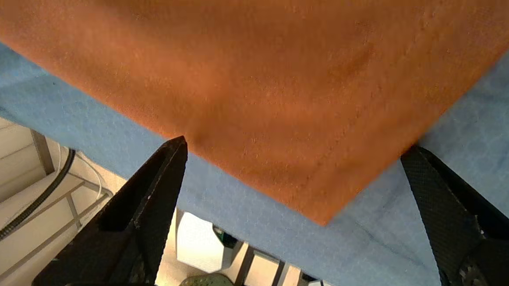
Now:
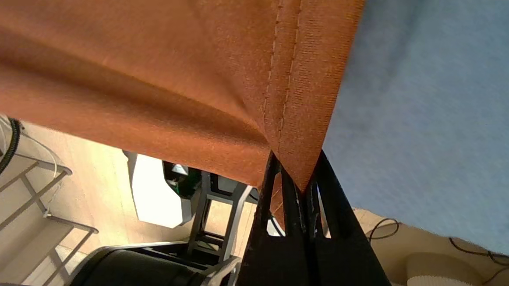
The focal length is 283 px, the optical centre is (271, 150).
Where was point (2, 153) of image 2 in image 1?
[55, 169]
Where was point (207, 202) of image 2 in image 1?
[252, 256]
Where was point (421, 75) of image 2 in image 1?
out of view
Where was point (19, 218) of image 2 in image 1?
[58, 233]
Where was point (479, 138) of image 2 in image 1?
out of view
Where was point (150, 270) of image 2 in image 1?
out of view
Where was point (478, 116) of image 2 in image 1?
out of view
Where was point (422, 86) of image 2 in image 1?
out of view
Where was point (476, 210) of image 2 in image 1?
out of view
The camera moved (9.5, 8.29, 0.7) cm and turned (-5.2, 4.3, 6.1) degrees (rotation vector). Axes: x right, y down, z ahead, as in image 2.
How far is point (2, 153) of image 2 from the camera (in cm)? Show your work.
Match in image 1: (55, 169)
Lens distortion: small
With the camera's turn undone = (55, 169) rotated by (5.2, -4.3, -6.1) degrees = (23, 169)
Parallax in x = 23 − 2 = 21 px
Pixels from centre = 23 − 271 = -248 px
Depth = (focal length × move right − pixels from centre × move ahead) / parallax = (283 × 9.5 − (-248) × 0.7) / 21 = (2688.5 − (-173.6)) / 21 = 2862.1 / 21 = 136.3 cm
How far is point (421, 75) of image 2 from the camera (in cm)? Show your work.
Match in image 1: out of view, so can't triangulate
Depth by eye ≈ 12.5 cm
